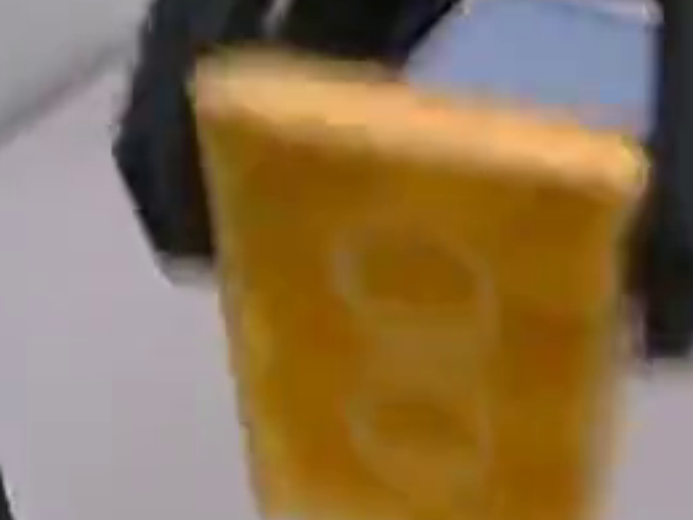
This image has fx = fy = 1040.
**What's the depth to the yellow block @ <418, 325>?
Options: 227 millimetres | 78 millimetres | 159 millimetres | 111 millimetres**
78 millimetres

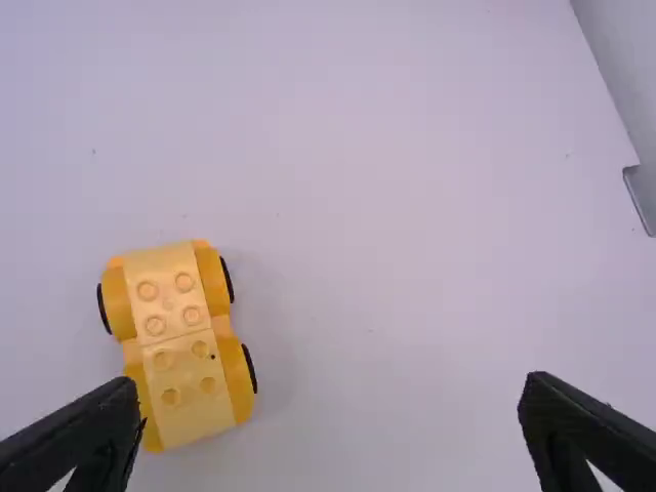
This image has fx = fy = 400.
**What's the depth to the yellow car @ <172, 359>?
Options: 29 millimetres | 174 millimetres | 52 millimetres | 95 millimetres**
174 millimetres

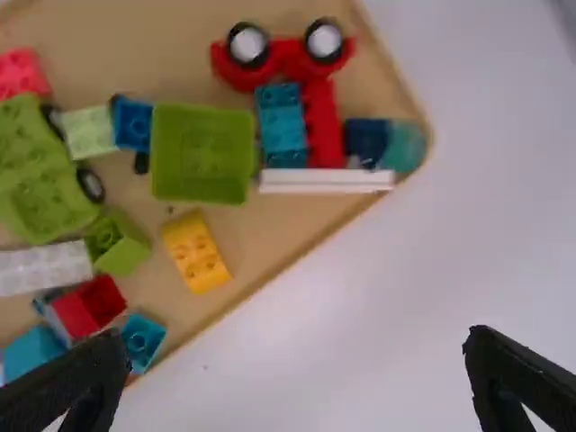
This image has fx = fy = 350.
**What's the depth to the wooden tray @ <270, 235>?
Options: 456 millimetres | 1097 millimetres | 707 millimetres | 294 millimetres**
294 millimetres

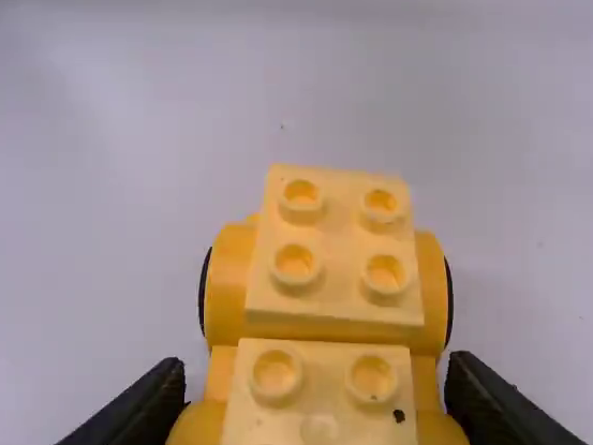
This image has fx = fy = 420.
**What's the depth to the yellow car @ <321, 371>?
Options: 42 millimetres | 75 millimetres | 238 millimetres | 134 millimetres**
75 millimetres

